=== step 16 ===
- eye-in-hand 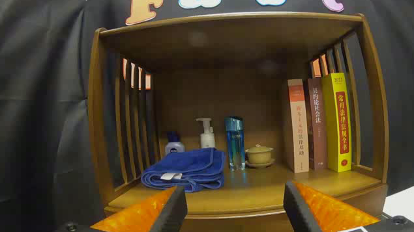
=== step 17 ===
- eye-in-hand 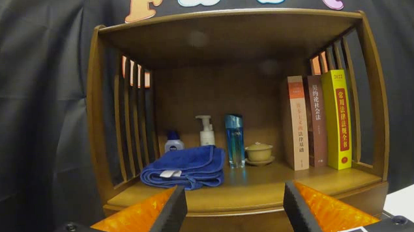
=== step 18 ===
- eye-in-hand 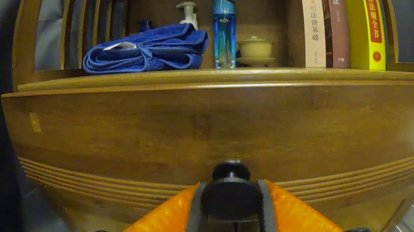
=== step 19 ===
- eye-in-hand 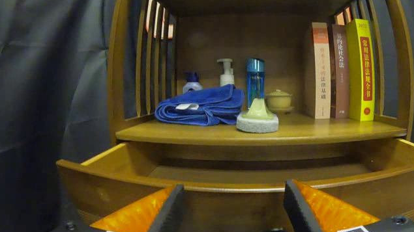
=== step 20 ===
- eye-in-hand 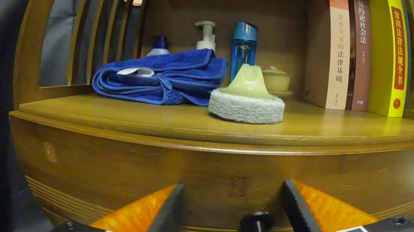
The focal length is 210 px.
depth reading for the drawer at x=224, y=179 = 15.9 cm
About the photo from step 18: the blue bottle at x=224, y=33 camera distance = 45.5 cm
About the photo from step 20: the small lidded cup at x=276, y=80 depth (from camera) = 42.0 cm
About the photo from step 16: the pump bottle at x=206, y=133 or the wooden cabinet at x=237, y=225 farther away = the pump bottle
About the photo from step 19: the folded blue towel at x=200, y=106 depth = 46.7 cm
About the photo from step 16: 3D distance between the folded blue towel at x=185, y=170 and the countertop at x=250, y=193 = 16.1 cm
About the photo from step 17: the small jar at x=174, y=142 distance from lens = 68.0 cm
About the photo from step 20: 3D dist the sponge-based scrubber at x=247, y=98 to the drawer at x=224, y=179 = 8.8 cm
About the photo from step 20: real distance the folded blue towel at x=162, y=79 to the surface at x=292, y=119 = 16.5 cm
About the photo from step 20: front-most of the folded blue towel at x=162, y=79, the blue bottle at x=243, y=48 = the folded blue towel
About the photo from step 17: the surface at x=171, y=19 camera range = 38.6 cm
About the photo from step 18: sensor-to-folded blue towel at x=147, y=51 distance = 27.1 cm
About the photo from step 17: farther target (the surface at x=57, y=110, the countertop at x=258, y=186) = the surface at x=57, y=110
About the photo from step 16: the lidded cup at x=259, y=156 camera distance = 61.6 cm
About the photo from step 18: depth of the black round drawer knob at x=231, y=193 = 13.4 cm
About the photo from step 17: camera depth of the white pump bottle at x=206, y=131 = 68.2 cm
